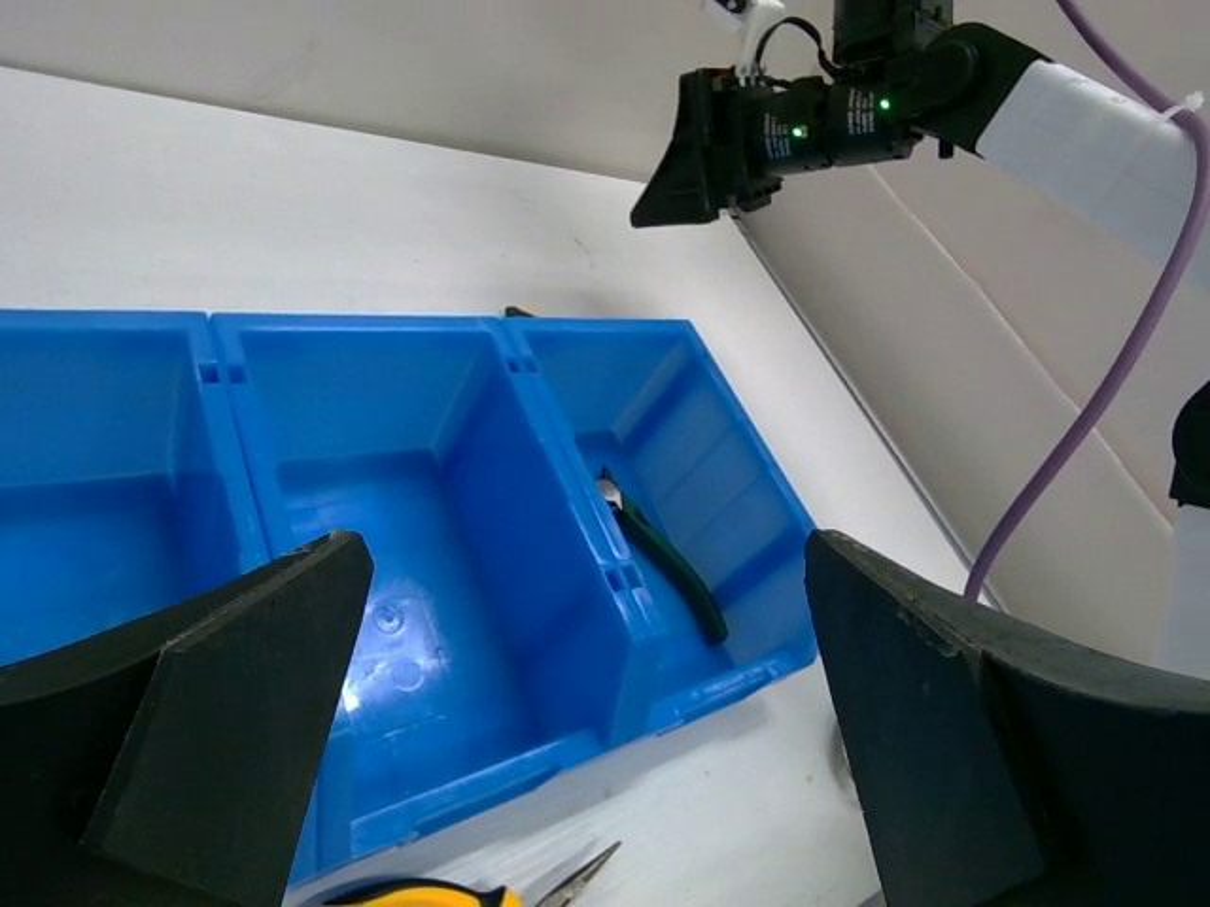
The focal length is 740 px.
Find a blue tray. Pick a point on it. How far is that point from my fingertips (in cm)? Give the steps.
Where the fingertips would meet: pixel (581, 544), depth ≈ 14.9 cm
Blue tray: pixel (560, 496), depth ≈ 37.5 cm
Forward = object depth − fingertip depth = 37.5 − 14.9 = 22.6 cm
Right of the fingertips ≈ -1.9 cm
Down from the fingertips ≈ 0.0 cm
Distance = √(forward² + right² + down²) = √(22.6² + (-1.9)² + 0.0²) = 22.7 cm
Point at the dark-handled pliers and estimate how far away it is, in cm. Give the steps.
Position in the image: (670, 562)
Edges: (600, 476), (725, 637)
Size in the image = √((725 − 600)² + (637 − 476)²) = 204 px
Physical size ≈ 14.0 cm
Depth = focal length × physical size / size in the image = 740 × 14.0 / 204 = 50.8 cm
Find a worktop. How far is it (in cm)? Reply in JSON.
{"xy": [284, 208], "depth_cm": 55.3}
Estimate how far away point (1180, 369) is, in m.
0.611
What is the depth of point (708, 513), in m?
0.505
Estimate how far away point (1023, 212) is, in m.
0.694
